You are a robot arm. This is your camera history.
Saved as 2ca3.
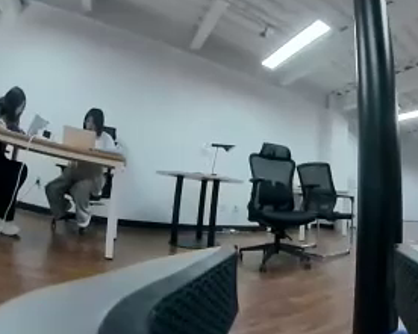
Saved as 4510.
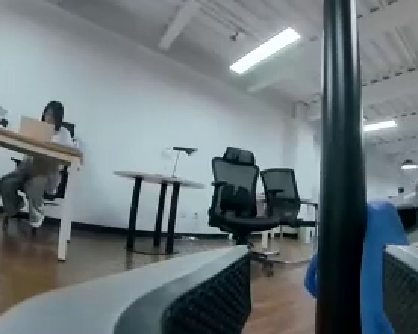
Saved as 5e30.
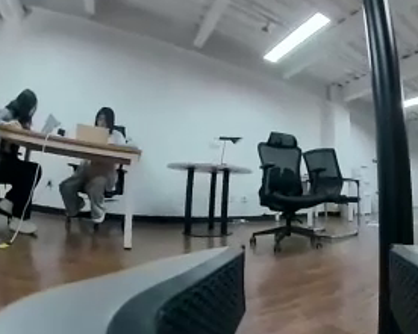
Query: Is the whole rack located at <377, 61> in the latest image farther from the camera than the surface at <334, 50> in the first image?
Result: no
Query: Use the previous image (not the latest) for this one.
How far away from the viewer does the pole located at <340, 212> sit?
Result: roughly 0.19 meters
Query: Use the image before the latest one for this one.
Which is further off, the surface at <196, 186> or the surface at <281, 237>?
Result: the surface at <281, 237>
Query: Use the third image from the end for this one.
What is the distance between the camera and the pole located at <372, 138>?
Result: roughly 0.19 meters
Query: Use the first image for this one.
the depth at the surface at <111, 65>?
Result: roughly 3.13 meters
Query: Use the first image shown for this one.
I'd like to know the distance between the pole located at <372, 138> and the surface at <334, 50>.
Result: roughly 3.21 meters
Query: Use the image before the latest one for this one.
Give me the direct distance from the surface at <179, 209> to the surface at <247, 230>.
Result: roughly 1.85 meters
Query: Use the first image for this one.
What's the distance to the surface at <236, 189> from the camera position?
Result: roughly 3.62 meters
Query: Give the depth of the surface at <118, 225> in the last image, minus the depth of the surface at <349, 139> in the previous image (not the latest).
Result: 2.61 meters
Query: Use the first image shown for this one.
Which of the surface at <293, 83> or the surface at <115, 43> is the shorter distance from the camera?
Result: the surface at <115, 43>
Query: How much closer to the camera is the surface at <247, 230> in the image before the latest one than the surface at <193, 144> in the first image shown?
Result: 1.66 meters
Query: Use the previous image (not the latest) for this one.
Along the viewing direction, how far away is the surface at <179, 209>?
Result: roughly 3.50 meters
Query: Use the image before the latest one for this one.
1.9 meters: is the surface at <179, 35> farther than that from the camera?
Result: yes
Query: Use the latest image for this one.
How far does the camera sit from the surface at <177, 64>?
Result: roughly 3.43 meters
